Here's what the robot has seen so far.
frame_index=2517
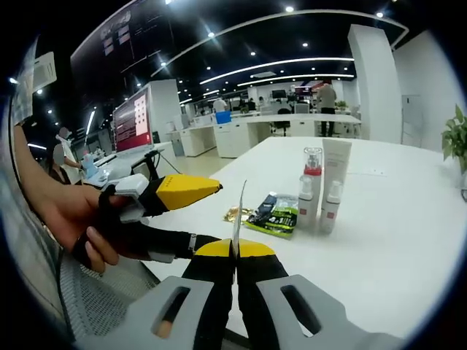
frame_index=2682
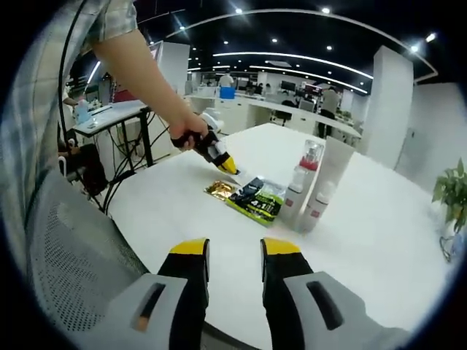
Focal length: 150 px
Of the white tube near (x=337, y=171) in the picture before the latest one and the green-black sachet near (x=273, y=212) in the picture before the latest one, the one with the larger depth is the green-black sachet.
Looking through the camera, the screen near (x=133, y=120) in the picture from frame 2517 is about 0.499 metres away.
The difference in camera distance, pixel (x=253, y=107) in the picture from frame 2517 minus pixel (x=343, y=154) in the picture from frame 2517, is 4.646 metres.
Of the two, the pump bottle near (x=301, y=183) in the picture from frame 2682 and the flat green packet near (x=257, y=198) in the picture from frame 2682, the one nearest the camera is the pump bottle.
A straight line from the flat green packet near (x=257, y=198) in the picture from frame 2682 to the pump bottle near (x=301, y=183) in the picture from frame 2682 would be 0.128 metres long.
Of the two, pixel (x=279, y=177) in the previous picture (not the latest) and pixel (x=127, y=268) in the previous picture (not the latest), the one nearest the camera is pixel (x=127, y=268) in the previous picture (not the latest).
